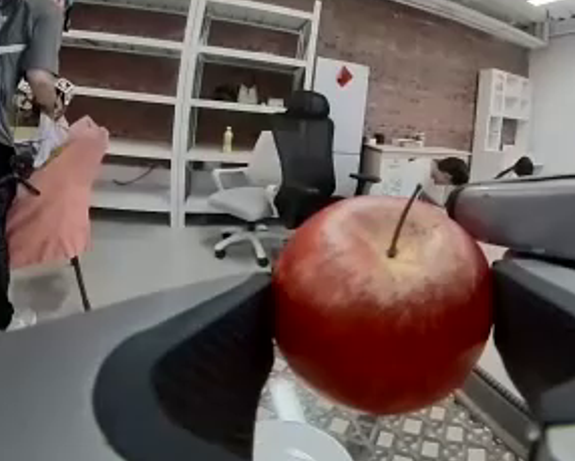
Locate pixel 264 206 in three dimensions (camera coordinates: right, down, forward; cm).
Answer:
(-14.0, -14.0, 187.8)

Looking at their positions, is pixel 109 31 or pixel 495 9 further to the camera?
pixel 495 9

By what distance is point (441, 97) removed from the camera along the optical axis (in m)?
3.066

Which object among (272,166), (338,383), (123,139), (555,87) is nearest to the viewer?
(338,383)

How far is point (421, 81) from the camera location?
9.646 feet

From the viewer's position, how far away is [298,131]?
5.894 ft

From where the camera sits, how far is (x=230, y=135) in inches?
88.93

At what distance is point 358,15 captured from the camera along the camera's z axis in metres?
2.512

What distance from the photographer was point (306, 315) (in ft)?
0.344

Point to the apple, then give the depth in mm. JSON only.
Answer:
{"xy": [382, 300], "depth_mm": 94}

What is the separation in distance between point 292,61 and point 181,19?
1146 millimetres

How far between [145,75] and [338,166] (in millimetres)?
1850

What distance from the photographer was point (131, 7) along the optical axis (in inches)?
84.13

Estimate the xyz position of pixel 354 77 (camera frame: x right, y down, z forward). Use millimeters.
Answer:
(525, -1251, 2248)

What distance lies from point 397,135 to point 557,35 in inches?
117.89

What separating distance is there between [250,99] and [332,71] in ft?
2.325

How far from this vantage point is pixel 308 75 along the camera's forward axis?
2127 millimetres

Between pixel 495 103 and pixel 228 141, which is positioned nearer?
pixel 228 141
